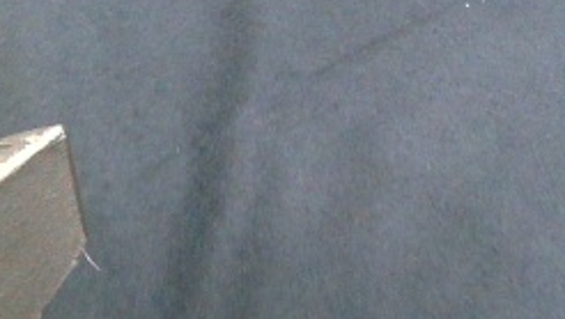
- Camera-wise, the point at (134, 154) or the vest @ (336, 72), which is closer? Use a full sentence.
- Comparing how far the point at (134, 154) and the vest @ (336, 72) are from the camera, the nearer is the point at (134, 154).
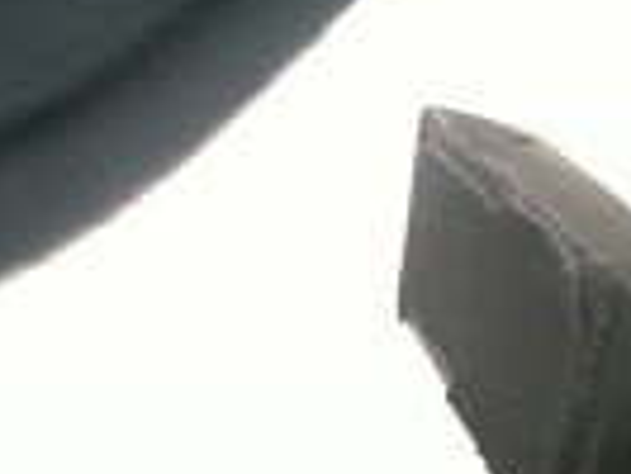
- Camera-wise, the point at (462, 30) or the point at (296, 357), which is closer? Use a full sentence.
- Comparing how far the point at (462, 30) and the point at (296, 357) are from the camera, the nearer is the point at (296, 357).
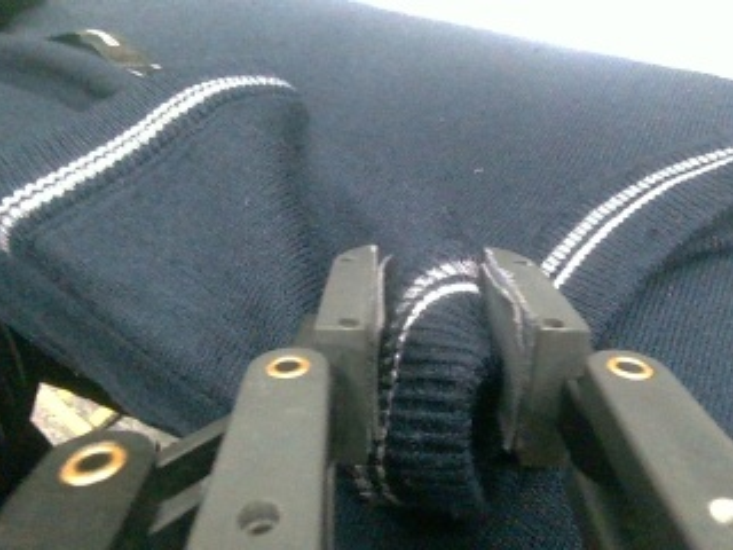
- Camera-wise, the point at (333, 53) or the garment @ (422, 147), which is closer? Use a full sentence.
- Comparing how far the point at (333, 53) and the garment @ (422, 147) are from the camera, the nearer is the garment @ (422, 147).
